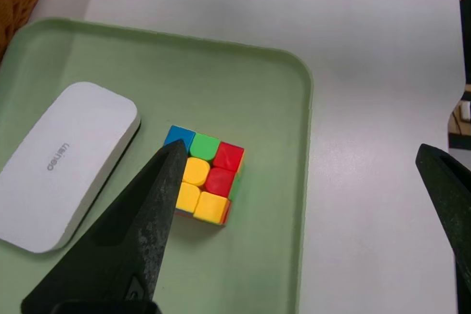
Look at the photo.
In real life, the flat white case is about 131 mm long.
